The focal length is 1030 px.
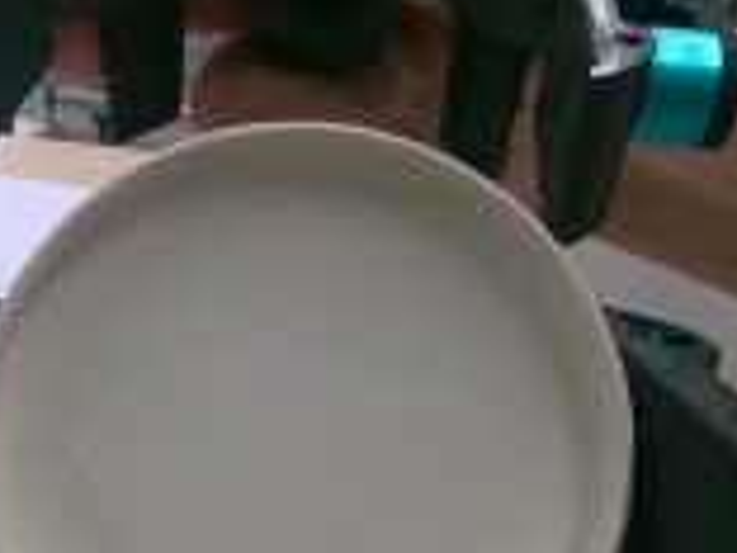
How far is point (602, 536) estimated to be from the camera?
0.276ft

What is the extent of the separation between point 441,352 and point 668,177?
0.23 metres

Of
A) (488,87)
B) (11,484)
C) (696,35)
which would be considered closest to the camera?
(11,484)

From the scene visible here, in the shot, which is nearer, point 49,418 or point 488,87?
point 49,418

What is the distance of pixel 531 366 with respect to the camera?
8.4 cm

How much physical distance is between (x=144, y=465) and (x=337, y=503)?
0.052ft

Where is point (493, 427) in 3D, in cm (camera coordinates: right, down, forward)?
(1.0, 1.2, 8.4)

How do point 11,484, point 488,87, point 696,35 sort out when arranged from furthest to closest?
point 488,87 > point 696,35 > point 11,484

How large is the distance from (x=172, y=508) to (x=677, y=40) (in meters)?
0.09

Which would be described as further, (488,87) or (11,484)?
(488,87)

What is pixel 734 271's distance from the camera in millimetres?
321

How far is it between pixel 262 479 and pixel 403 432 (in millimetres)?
12

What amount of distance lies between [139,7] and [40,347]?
0.12 metres

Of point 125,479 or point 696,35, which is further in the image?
point 696,35

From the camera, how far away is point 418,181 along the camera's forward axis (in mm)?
83

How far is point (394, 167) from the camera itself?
83 millimetres

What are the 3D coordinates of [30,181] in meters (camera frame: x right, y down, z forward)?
(-0.188, -0.053, 0.555)

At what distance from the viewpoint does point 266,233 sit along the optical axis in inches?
3.21

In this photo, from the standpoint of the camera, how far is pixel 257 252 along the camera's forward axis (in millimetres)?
81

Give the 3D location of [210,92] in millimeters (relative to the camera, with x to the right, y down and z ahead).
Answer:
(-33, -37, 211)

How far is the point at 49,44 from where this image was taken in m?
0.16

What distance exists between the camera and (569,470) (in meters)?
0.08
